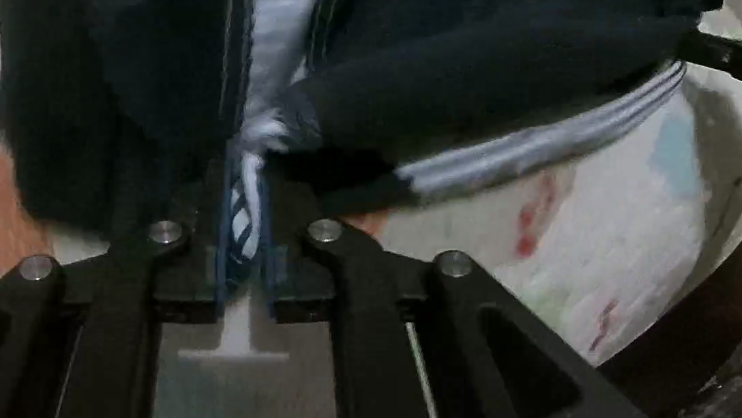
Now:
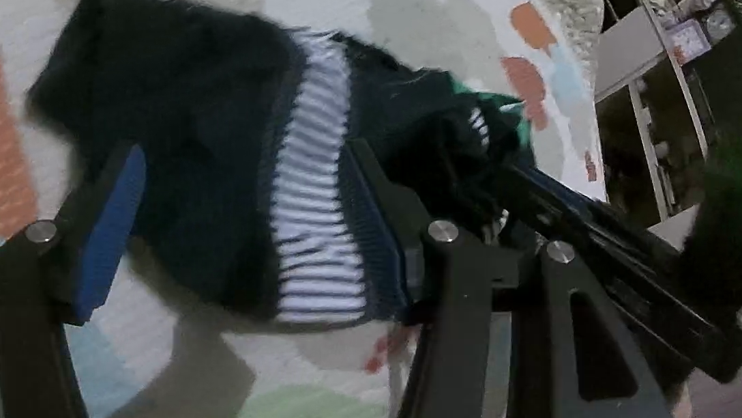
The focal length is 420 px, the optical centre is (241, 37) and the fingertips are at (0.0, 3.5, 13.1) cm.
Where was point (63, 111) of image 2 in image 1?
[26, 117]
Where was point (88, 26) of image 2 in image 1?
[22, 28]
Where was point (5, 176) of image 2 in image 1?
[2, 205]
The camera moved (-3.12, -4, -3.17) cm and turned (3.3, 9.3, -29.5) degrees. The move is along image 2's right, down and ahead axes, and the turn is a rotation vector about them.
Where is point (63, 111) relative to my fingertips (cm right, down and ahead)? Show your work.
Match in image 1: (26, 117)
Lens distortion: significant, but it mostly cancels in the depth
Without the rotation = (26, 117) rotated by (-3.3, -9.3, 29.5) degrees = (-87, 3)
Parallax in x = -87 - 63 = -150 px
Pixels from centre = -87 - 241 = -328 px
Depth = (focal length × move right - pixels from centre × move ahead) / parallax = (420 × (-3.12) - (-328) × (-3.17)) / (-150) = (-1310.4 - 1039.76) / (-150) = -2350.16 / (-150) = 15.7 cm
Right of the camera ≈ -7.2 cm
Down from the camera ≈ 3.0 cm
Offset = (right, down, depth) - fingertips = (-7.2, 3.0, 15.7) - (0.0, 3.5, 13.1) = (-7.2, -0.5, 2.6) cm
Would the fingertips close on that exact spot? no
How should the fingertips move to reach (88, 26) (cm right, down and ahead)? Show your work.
Match in image 1: (22, 28)
Lens distortion: too large to triangulate
Depth by eye ≈ 16.3 cm
Right of the camera ≈ -6.2 cm
Down from the camera ≈ -0.5 cm
Offset = (right, down, depth) - fingertips = (-6.2, -0.5, 16.3) - (0.0, 3.5, 13.1) = (-6.2, -4.0, 3.2) cm
Would the fingertips close on that exact spot? no
